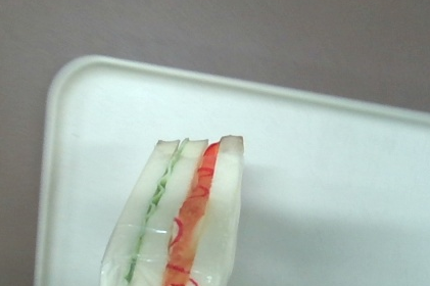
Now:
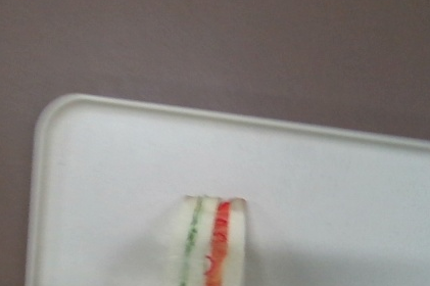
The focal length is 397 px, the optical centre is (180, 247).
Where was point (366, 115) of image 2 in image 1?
[416, 93]
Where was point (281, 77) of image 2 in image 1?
[326, 45]
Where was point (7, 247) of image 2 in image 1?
[14, 225]
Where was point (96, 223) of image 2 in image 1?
[113, 202]
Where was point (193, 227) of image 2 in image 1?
moved
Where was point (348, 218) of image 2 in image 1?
[387, 204]
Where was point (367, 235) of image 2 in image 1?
[405, 223]
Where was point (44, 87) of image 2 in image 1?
[57, 46]
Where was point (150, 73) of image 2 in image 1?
[179, 34]
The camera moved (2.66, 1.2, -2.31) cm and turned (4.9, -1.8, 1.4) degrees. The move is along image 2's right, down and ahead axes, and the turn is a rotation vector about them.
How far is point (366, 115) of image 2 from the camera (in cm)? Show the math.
Match in image 1: (416, 93)
Lens distortion: small
Corrected for the turn = (416, 93) rotated by (-4.9, 1.8, -1.4) degrees = (422, 123)
Disparity in x = 422 - 366 = 56 px
Pixels from centre = 422 - 180 = 242 px
Depth = (focal length * move right - pixels from centre * move ahead) / disparity = (397 * 2.66 - 242 * (-2.31)) / 56 = (1056.02 - (-559.02)) / 56 = 1615.04 / 56 = 28.8 cm
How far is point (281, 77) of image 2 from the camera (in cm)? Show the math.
Match in image 1: (326, 45)
Lens distortion: small
Corrected for the turn = (326, 45) rotated by (-4.9, 1.8, -1.4) degrees = (330, 81)
Disparity in x = 330 - 281 = 49 px
Pixels from centre = 330 - 180 = 150 px
Depth = (focal length * move right - pixels from centre * move ahead) / disparity = (397 * 2.66 - 150 * (-2.31)) / 49 = (1056.02 - (-346.5)) / 49 = 1402.52 / 49 = 28.6 cm
